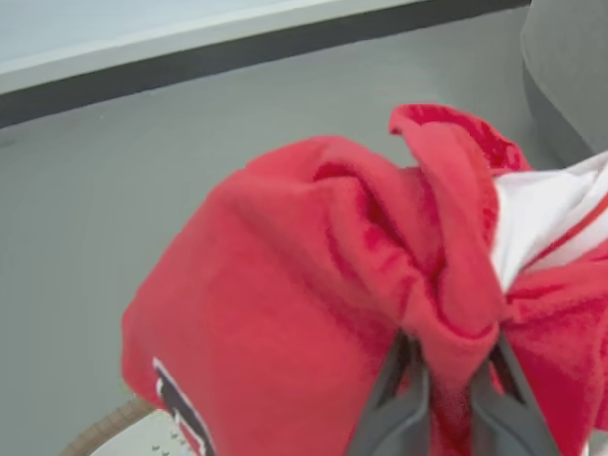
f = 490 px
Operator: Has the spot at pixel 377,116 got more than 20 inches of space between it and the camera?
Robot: Yes.
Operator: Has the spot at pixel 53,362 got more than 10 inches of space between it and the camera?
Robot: Yes.
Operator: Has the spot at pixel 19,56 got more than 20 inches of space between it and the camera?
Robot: Yes.
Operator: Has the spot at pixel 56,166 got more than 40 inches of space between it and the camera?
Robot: No.
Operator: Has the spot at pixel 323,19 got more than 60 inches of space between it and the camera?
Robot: No.
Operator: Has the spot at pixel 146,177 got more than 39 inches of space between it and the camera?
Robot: No.
